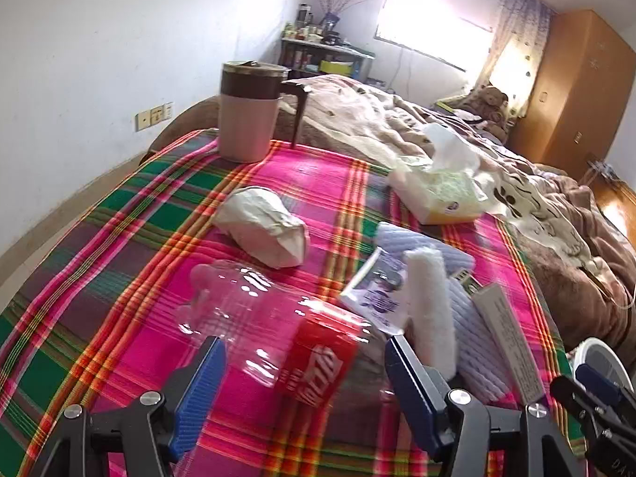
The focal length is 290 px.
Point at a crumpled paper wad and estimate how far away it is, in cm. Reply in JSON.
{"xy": [263, 227], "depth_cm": 22.4}
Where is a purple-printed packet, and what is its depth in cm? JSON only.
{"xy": [376, 291], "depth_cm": 19.8}
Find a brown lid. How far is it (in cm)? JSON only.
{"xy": [248, 83], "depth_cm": 29.0}
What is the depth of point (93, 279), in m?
0.189
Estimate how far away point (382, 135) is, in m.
0.749
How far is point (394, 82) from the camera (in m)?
2.131
